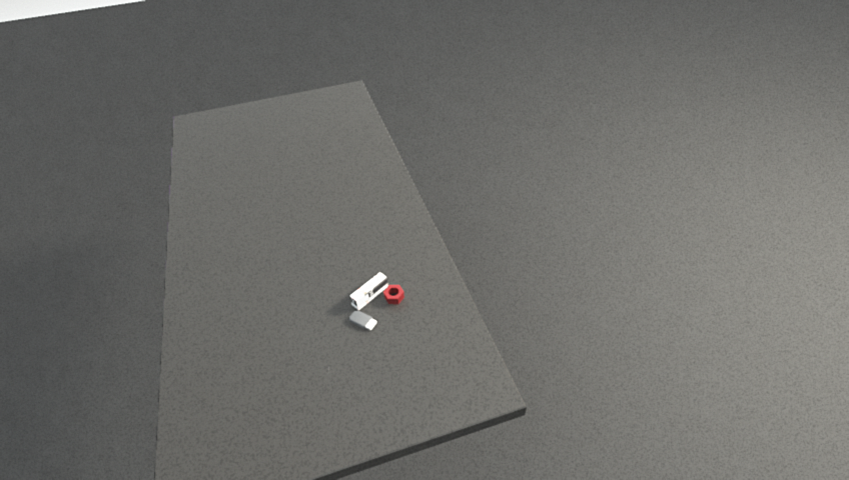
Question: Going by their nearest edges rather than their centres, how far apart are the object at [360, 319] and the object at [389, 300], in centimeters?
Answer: 4.3 centimetres

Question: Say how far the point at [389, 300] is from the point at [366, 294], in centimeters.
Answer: 4.3 centimetres

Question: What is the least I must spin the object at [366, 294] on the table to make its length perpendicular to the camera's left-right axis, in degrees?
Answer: 45 deg

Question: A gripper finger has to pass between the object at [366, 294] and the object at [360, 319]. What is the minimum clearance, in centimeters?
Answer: 0.6 centimetres

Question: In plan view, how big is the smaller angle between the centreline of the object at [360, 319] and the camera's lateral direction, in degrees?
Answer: 31 deg

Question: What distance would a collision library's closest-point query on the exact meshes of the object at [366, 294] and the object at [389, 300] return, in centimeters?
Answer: 1.0 centimetres

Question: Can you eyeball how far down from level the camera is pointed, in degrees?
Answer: 45 deg

